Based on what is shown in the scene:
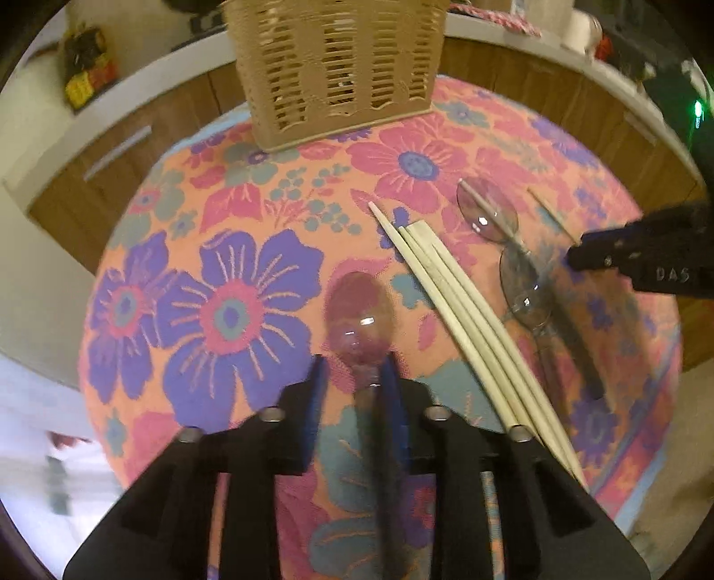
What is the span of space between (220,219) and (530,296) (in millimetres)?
212

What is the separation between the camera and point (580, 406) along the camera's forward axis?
4.41 inches

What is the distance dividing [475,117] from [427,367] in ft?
0.916

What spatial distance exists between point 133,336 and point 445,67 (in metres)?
0.632

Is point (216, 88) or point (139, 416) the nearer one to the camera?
point (139, 416)

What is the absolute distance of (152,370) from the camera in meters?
0.124

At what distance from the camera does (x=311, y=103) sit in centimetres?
18.0

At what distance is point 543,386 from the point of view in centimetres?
11.9

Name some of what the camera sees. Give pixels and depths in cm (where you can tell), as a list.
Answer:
- clear plastic spoon (357, 312)
- white counter (513, 45)
- tan slotted basket (335, 67): 15.7 cm

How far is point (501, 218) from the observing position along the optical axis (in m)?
0.170

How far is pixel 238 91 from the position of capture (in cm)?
29.2

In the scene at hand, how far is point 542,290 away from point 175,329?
227 millimetres

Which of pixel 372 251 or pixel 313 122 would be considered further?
pixel 313 122

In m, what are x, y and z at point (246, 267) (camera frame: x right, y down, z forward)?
(-0.066, -0.017, 0.154)

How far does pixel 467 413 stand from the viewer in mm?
117

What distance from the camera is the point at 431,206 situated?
17.4 cm

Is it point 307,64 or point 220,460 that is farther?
point 307,64

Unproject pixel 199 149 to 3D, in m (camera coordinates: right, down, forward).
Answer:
(-0.162, -0.150, 0.218)
